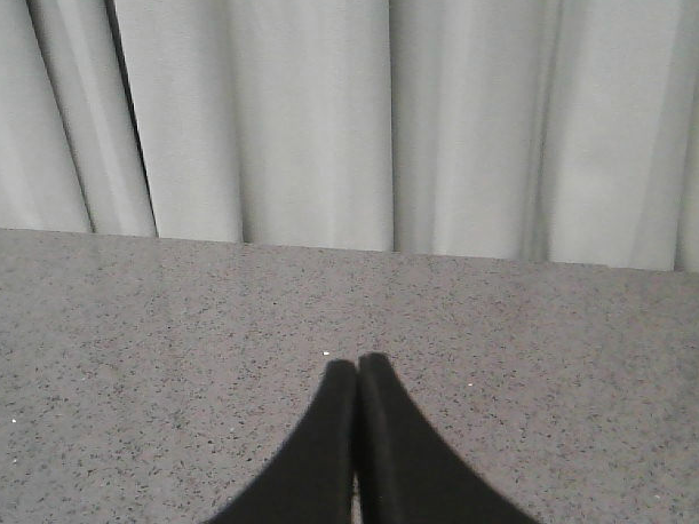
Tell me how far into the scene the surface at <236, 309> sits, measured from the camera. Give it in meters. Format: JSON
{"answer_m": 0.512}
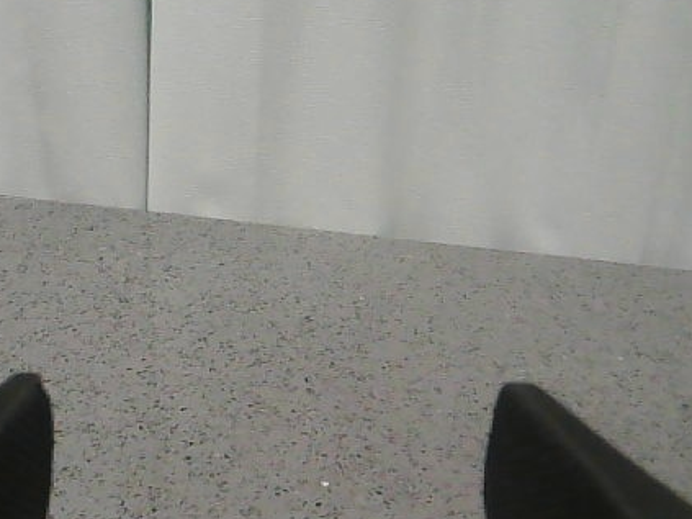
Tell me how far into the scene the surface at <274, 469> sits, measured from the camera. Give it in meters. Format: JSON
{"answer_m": 0.393}
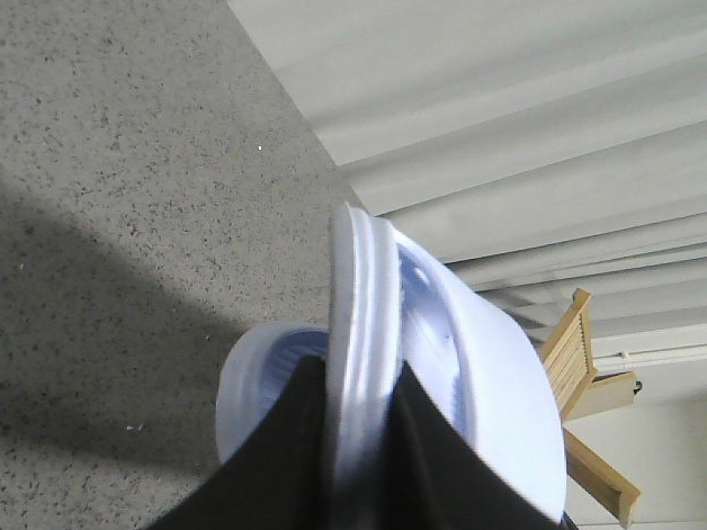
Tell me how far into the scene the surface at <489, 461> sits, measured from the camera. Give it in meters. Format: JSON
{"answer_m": 0.140}
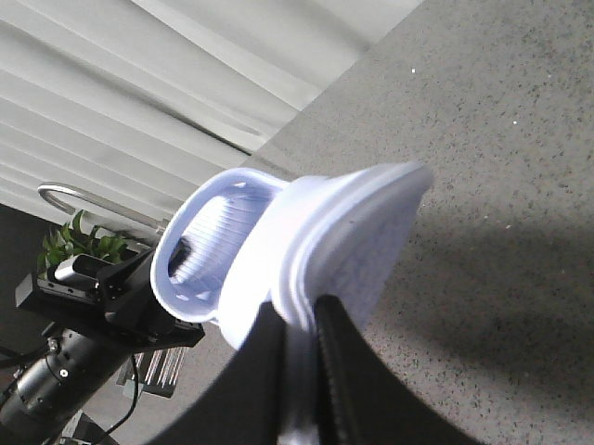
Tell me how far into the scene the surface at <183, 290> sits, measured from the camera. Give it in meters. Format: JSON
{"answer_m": 0.332}
